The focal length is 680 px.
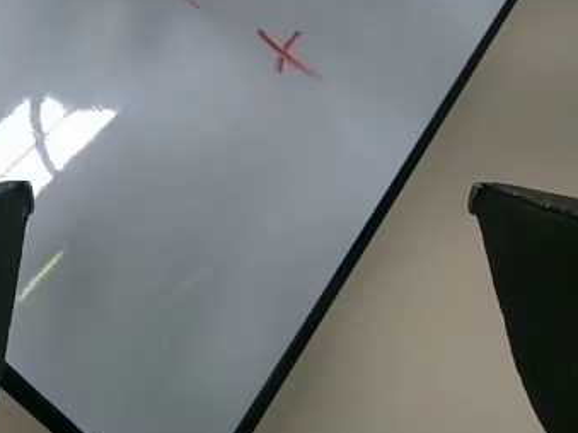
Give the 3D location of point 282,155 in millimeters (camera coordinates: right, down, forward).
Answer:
(-2, -17, 193)

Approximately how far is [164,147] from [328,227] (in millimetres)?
52

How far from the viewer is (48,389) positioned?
14.2 cm

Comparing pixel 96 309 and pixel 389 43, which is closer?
pixel 96 309

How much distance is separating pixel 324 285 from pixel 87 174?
7.0 cm

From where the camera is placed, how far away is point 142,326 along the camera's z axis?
159 mm

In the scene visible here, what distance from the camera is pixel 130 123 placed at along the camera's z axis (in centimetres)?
17.1

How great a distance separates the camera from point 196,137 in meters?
0.181

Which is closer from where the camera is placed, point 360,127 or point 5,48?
point 5,48

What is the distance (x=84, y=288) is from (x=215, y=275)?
3.4 centimetres

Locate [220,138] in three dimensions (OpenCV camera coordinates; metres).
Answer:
(-0.019, -0.022, 0.184)

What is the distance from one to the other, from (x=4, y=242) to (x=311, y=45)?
13.9 cm

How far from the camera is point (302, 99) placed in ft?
0.659

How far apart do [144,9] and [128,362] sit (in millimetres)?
95

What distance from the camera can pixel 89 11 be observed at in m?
0.171

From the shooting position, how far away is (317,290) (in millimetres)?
185

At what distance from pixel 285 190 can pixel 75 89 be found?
64 mm

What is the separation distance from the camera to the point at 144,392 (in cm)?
15.4

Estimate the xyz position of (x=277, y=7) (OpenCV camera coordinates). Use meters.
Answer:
(-0.004, -0.065, 0.204)

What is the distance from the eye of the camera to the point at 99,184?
0.163m

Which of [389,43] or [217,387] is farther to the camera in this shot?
[389,43]
